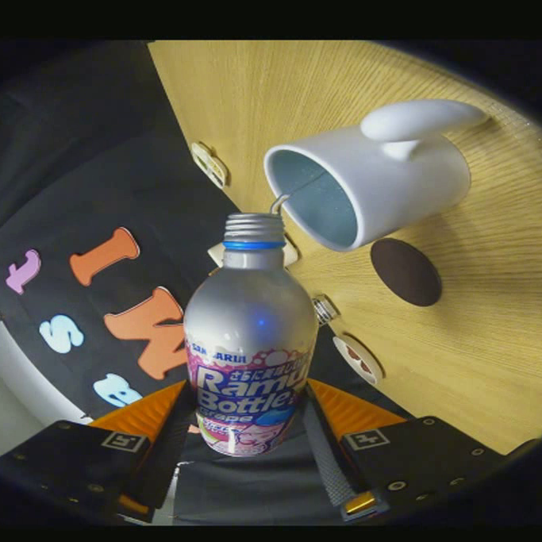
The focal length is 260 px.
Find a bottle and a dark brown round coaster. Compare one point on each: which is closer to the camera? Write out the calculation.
Bottle: pixel (251, 316), depth ≈ 10.1 cm
Dark brown round coaster: pixel (402, 266), depth ≈ 23.4 cm
Compare the depths: 10.1 < 23.4
Closer to the camera: bottle
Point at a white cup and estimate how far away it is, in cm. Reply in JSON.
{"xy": [374, 174], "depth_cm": 8.3}
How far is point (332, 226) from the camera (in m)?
0.144
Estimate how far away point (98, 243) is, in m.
0.866
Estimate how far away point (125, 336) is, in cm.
93.8
